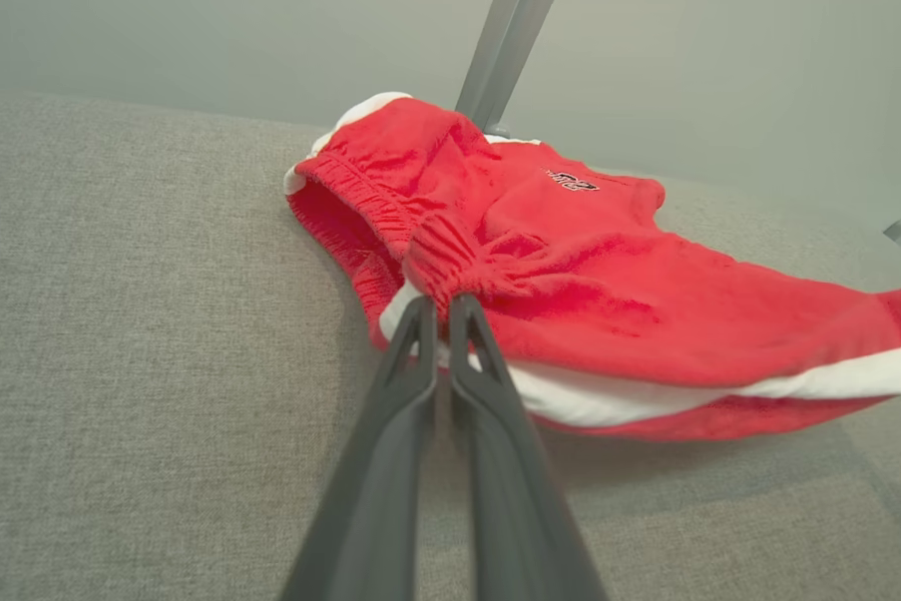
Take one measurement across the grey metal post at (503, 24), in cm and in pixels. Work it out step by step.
Physical span ≈ 6.9 cm
Edges: (486, 17), (536, 38)
Apparent span = √((536 − 486)² + (38 − 17)²) = 54 px
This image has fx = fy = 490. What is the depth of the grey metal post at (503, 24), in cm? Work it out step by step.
Depth = focal length × physical span / apparent span = 490 × 6.9 / 54 = 62.6 cm
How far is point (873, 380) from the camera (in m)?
0.18
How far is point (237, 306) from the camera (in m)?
0.21
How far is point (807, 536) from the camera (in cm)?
21.8
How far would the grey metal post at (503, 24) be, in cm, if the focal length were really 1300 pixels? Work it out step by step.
Depth = focal length × physical span / apparent span = 1300 × 6.9 / 54 = 166.1 cm
